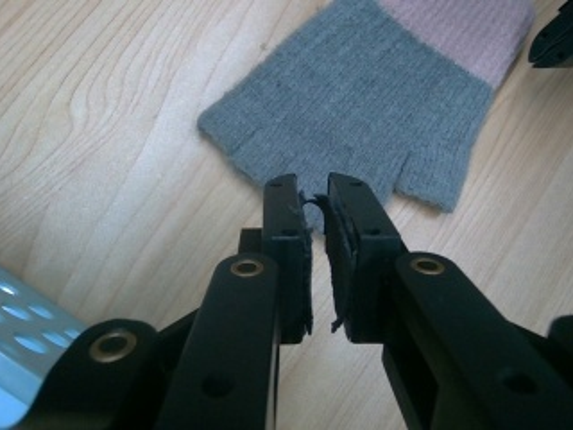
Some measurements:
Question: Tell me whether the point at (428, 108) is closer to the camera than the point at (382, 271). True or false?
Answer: False

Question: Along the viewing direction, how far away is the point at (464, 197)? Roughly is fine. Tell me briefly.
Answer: The point at (464, 197) is at a depth of 18 centimetres.

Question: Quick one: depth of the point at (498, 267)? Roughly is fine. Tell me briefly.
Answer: The z-distance from the camera to the point at (498, 267) is 18 centimetres.

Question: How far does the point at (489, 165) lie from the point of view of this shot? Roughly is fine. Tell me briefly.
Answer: In camera coordinates, the point at (489, 165) has a depth of 19 centimetres.

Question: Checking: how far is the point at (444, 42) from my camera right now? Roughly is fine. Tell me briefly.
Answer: The point at (444, 42) lies at roughly 20 centimetres from the camera.

